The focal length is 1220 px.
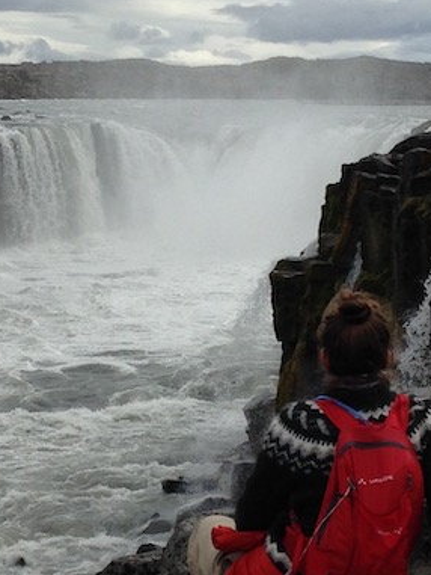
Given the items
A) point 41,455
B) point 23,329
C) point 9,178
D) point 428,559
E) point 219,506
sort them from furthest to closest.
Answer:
point 9,178 → point 23,329 → point 41,455 → point 219,506 → point 428,559

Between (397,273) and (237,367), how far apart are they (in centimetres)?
701

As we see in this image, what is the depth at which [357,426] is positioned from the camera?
16.4ft

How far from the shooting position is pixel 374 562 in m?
5.16

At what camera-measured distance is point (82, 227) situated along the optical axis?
1894 inches

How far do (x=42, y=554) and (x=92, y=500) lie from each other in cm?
212

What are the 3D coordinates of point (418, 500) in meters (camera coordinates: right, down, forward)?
(0.85, 0.89, 5.15)

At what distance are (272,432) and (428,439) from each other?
66 centimetres

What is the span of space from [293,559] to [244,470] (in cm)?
1294

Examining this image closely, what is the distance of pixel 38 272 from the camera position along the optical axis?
1588 inches

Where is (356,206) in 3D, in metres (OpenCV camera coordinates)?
(2.55, -1.47, 22.16)

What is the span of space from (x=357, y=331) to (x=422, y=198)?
49.4 feet

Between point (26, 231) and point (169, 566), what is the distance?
36186mm

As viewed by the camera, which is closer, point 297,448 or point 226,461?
point 297,448

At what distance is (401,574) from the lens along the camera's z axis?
17.6 feet

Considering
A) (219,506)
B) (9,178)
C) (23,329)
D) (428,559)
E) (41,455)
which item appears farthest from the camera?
(9,178)

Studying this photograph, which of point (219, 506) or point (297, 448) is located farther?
point (219, 506)

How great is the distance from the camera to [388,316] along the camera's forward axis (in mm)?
5295

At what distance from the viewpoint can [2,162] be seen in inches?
1763

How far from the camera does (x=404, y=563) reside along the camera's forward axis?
17.5 ft

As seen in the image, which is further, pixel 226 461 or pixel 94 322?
pixel 94 322

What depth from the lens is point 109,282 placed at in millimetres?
38555

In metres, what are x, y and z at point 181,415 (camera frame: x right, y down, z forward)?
(-0.63, 2.38, 22.74)
